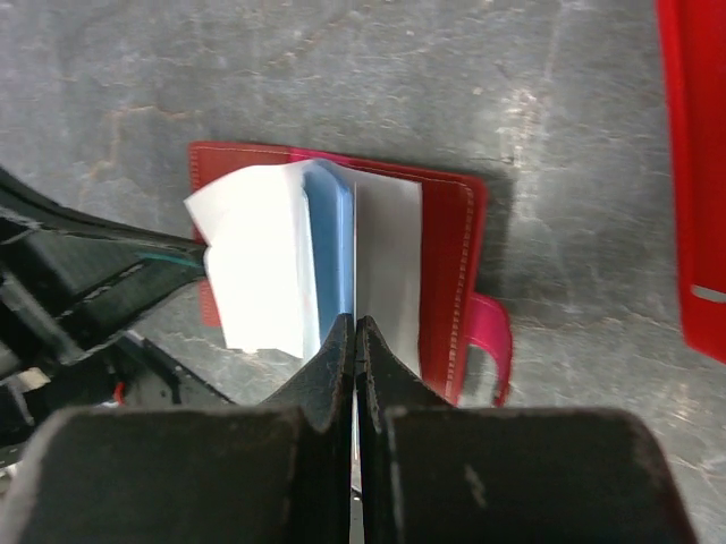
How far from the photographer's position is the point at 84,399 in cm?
35.5

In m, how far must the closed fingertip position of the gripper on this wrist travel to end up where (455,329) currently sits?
0.042

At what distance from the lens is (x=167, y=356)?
346 mm

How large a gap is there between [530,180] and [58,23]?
332mm

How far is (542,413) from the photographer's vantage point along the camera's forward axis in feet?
0.113

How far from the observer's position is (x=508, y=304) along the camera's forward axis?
16.9 cm

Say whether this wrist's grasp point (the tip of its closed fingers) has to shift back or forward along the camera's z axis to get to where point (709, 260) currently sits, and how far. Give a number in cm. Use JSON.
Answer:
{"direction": "back", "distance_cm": 5.1}

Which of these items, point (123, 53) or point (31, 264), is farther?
point (123, 53)

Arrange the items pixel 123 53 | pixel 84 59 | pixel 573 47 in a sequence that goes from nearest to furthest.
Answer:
pixel 573 47
pixel 123 53
pixel 84 59

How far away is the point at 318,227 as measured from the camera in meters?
0.164

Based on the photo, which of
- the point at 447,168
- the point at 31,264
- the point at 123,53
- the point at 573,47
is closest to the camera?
the point at 573,47

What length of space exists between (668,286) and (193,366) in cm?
29.6

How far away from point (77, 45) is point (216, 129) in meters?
0.145

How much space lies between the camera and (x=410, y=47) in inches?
6.41

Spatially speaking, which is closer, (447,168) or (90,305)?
(447,168)

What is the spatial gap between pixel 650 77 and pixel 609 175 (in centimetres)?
2.8

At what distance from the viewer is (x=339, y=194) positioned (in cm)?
15.6

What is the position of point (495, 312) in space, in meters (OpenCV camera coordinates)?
(0.050, 0.014, 0.167)

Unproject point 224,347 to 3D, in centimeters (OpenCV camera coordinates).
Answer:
(-9.1, 4.9, 29.5)

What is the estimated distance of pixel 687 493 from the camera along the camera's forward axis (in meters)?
0.151

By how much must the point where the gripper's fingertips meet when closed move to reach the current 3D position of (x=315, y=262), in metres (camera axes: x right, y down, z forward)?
(-0.015, -0.022, 0.020)

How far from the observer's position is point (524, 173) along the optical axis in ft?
0.500

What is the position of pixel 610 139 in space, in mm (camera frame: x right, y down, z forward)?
(76, -41, 135)

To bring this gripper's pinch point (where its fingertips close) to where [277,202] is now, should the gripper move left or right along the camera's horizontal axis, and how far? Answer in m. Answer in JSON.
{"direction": "left", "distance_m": 0.032}

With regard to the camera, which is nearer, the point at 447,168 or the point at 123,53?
the point at 447,168

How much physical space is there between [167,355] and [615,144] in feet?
1.078

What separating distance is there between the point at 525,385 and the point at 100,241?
20.2 centimetres
